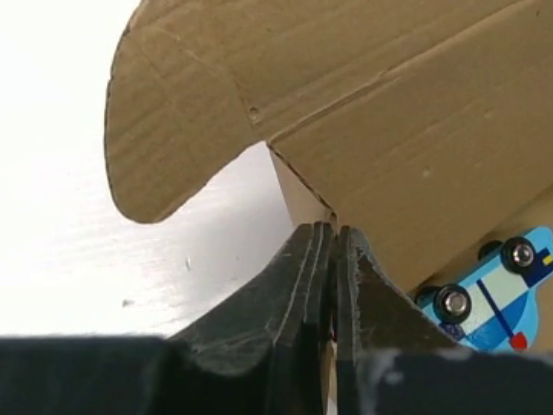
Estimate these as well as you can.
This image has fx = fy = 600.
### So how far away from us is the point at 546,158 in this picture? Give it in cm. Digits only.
22.3

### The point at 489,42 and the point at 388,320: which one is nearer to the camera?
point at 388,320

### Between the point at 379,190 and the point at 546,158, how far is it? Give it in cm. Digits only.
8.8

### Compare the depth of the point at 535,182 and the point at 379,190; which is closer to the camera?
point at 379,190

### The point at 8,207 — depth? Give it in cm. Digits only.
26.5

